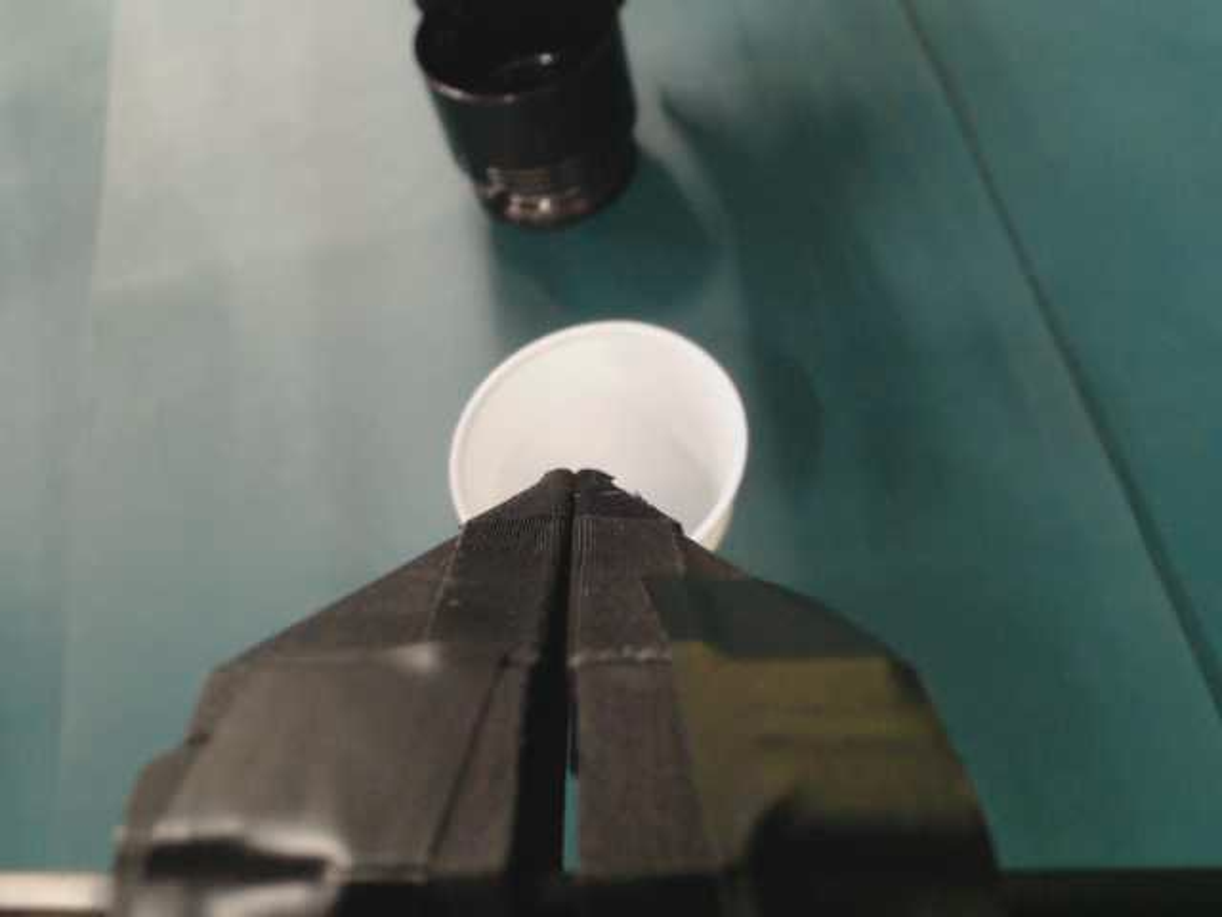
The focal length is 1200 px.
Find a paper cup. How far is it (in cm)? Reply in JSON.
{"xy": [631, 409], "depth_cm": 34.8}
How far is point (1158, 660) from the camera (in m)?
0.330
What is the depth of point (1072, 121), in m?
0.435
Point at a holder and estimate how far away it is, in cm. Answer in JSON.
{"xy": [529, 106], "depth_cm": 38.1}
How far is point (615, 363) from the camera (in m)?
0.336
